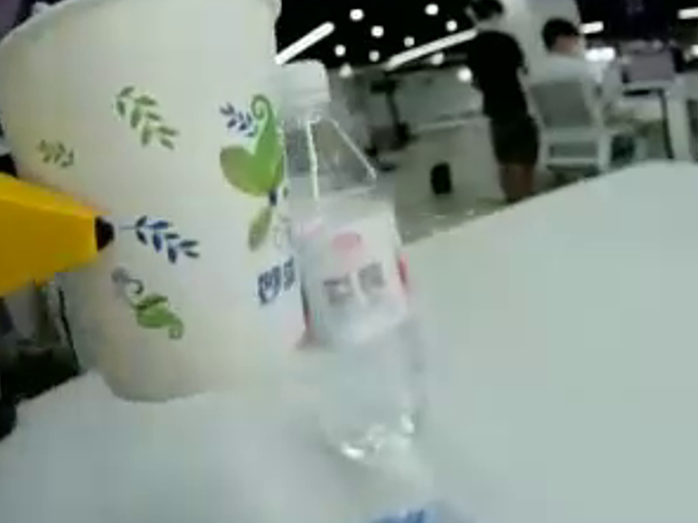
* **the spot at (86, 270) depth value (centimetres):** 9
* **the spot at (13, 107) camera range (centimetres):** 8
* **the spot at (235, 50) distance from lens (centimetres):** 9
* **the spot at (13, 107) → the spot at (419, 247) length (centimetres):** 50
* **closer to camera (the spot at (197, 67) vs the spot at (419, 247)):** spot at (197, 67)
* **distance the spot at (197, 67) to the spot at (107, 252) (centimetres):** 4
